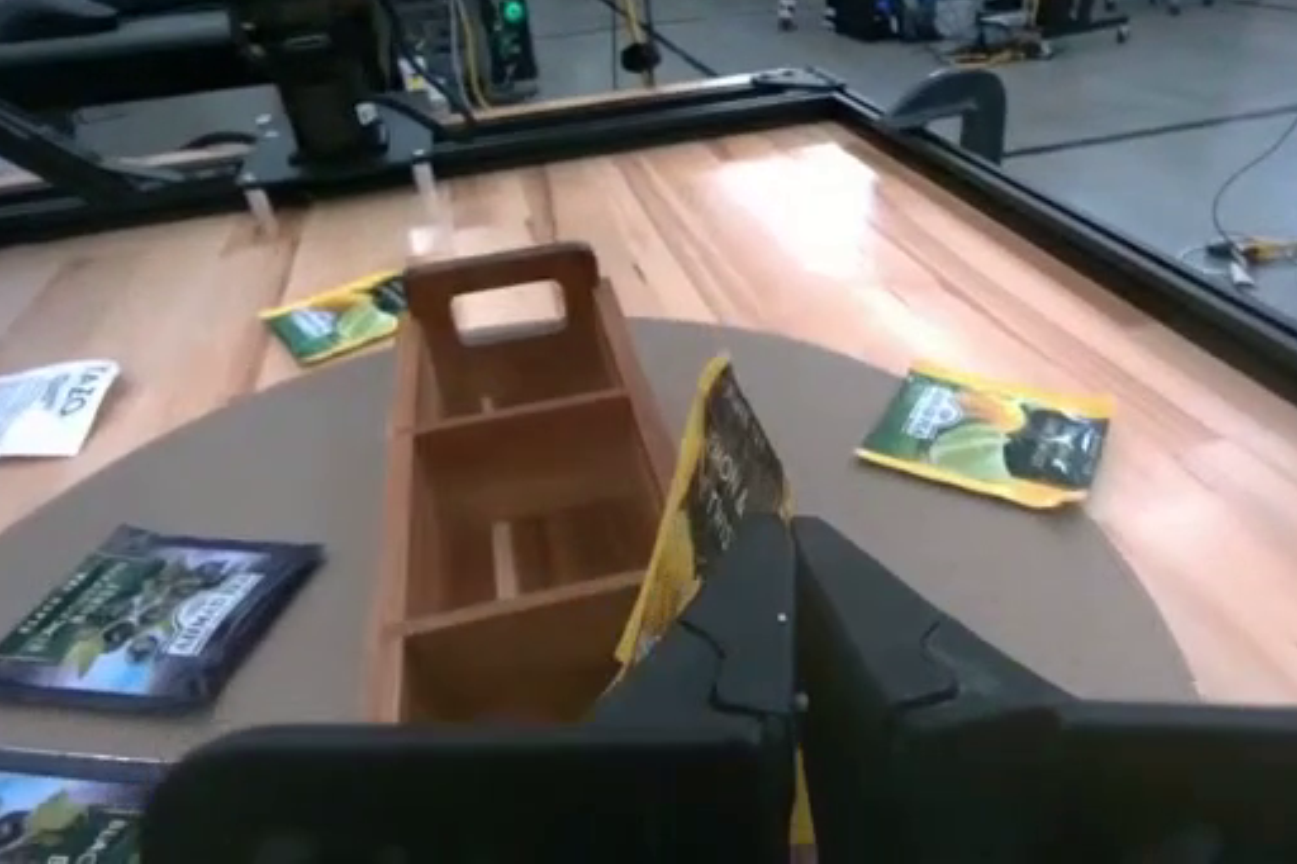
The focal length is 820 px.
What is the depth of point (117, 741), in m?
0.212
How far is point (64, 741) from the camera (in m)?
0.212
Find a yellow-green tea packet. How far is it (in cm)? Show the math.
Pixel: (1006, 442)
Edge pixels: (889, 407), (1098, 459)
Size in pixels = sqrt((1098 - 889)**2 + (459 - 407)**2) = 215 px
Real size ~ 7.4 cm
Depth = focal length * real size / size in pixels = 820 * 7.4 / 215 = 28.2 cm
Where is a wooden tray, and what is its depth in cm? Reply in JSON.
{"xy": [528, 485], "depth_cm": 25.7}
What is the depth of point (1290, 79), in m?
3.533
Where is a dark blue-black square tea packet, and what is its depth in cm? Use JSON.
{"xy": [135, 639], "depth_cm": 23.3}
